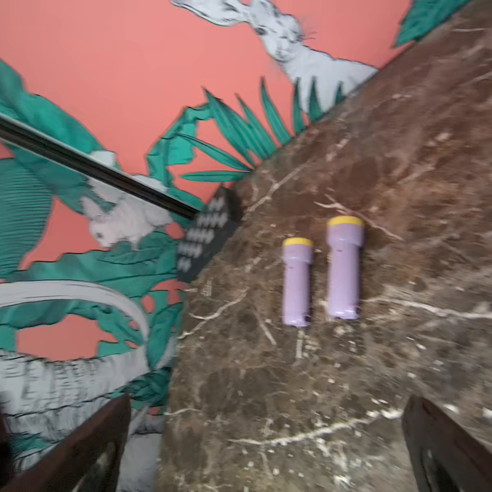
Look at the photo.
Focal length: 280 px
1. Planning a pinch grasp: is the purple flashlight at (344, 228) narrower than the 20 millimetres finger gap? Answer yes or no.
No.
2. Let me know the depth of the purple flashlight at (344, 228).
The purple flashlight at (344, 228) sits about 353 millimetres away.
